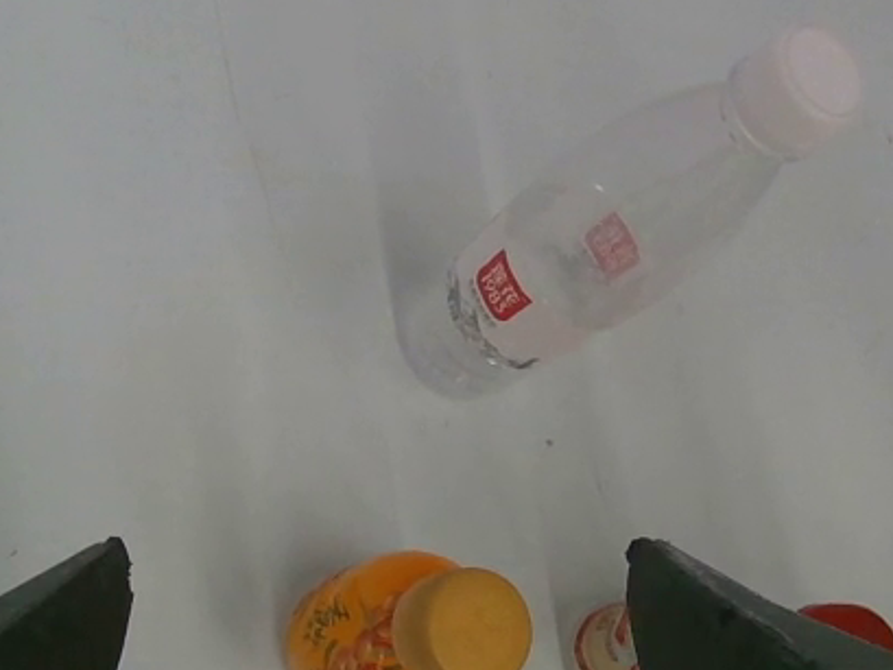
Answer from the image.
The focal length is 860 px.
Query: Going by the picture, should the white cap located at x=798, y=90 be shifted left or right to make it more off-centre?
Result: right
Query: If the gripper were lined up over the bottle located at x=627, y=217 but meant to reach the white cap located at x=798, y=90, which way should it shift in the image, right or left?
Result: right
